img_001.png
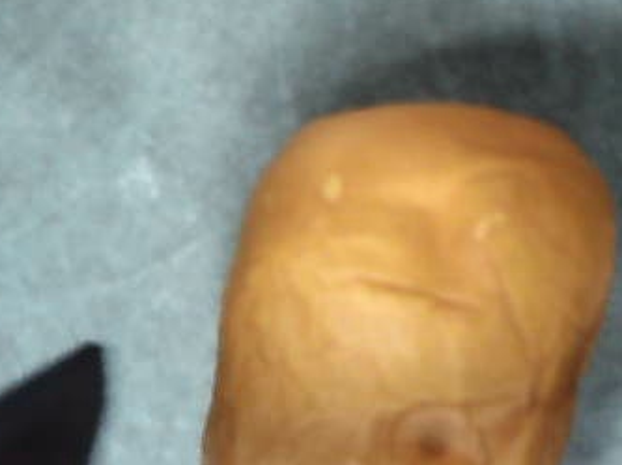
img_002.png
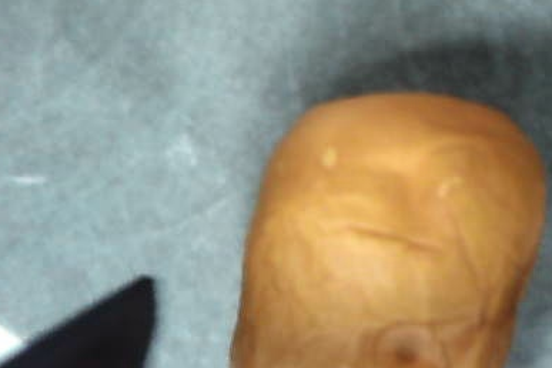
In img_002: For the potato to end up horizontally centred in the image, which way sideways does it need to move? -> Left.
